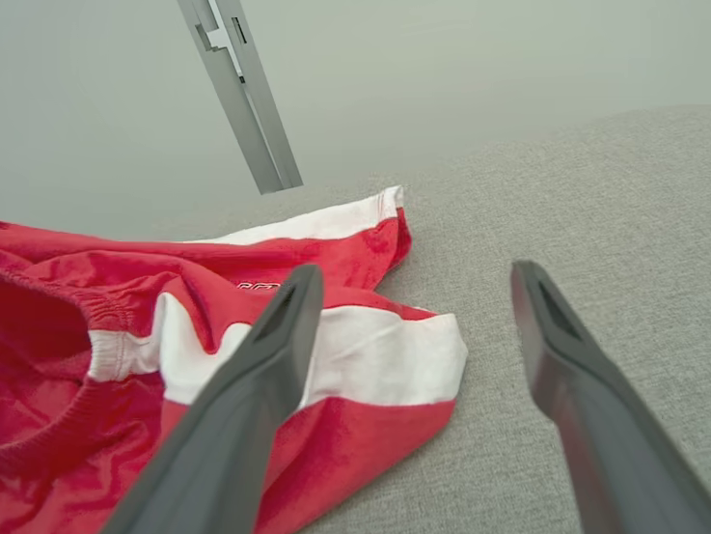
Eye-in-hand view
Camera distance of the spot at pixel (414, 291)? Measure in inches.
11.1

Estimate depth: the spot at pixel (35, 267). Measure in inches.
10.0

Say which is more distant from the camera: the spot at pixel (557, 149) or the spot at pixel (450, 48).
spot at pixel (450, 48)

